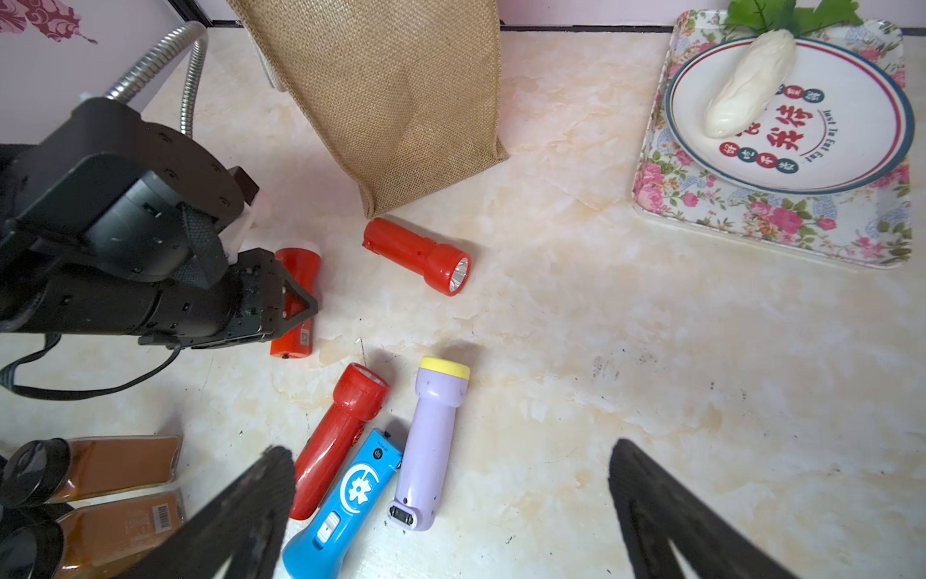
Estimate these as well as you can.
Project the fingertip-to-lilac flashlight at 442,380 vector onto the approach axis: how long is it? approximately 6 in
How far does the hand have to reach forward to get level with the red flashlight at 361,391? approximately 6 in
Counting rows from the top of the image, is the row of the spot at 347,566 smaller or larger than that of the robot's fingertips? larger
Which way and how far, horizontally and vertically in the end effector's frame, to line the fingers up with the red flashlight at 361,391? left 3 in, down 5 in
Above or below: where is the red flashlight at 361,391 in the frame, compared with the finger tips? above
